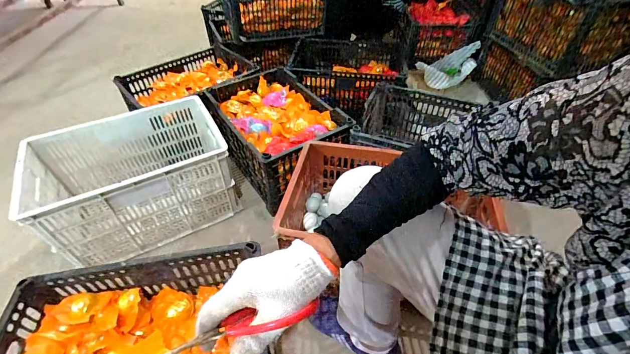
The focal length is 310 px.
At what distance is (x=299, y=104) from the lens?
3.446ft

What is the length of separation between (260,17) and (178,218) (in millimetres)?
935

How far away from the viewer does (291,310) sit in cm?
29.8

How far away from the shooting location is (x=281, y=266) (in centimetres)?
32.4

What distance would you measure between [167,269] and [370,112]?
833 millimetres

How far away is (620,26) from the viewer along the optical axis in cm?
96.9

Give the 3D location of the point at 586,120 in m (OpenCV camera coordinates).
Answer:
(0.200, -0.042, 0.228)

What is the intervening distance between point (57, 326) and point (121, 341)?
111mm

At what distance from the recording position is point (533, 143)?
0.261 metres

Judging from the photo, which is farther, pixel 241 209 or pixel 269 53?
pixel 269 53

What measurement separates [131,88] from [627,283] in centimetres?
136.8

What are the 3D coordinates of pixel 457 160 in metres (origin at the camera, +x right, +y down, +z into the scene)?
(0.157, -0.018, 0.339)

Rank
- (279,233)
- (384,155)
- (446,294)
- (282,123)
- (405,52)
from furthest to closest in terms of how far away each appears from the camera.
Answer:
(405,52) > (282,123) > (384,155) > (279,233) > (446,294)

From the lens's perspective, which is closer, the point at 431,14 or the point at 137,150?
the point at 137,150

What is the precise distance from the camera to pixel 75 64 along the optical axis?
163.3 cm

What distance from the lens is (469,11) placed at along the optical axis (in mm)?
1436

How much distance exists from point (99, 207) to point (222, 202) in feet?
1.010

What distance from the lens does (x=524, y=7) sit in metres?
1.153

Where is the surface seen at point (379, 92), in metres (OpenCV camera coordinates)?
(0.226, -0.294, 1.074)

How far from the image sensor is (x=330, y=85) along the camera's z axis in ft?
3.926

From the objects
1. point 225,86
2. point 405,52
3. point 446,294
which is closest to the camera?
point 446,294

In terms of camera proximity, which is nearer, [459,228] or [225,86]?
[459,228]

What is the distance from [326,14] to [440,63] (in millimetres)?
586
